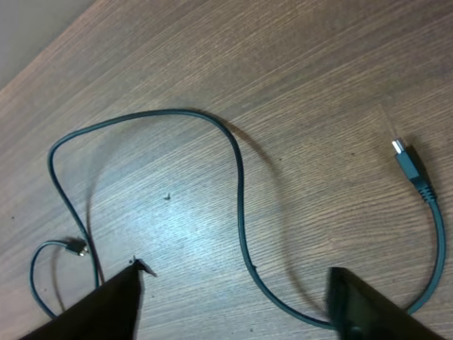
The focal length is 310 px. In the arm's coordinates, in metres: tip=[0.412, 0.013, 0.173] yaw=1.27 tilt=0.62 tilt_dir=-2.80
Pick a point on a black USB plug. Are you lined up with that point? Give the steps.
Black USB plug: pixel (408, 159)
Spot straight below the gripper: (323, 221)
Offset right in the picture ≈ 0.063 m
Offset up in the picture ≈ 0.050 m
Picture right, in the arm's axes = (cos(yaw), sin(yaw)) = (cos(1.27), sin(1.27)) = (0.296, 0.955)
Picture up, in the arm's axes = (-sin(yaw), cos(yaw)) = (-0.955, 0.296)
Move = offset right · picture right + offset up · picture up = 0.063 · (0.296, 0.955) + 0.050 · (-0.955, 0.296) = (-0.029, 0.075) m
New position = tip + move = (0.412, 0.013) + (-0.029, 0.075) = (0.383, 0.088) m
Distance to move = √((-0.029)² + 0.075²) = 0.080 m
Lined up (within 0.02 m)? 0.080 ≥ 0.02, so no
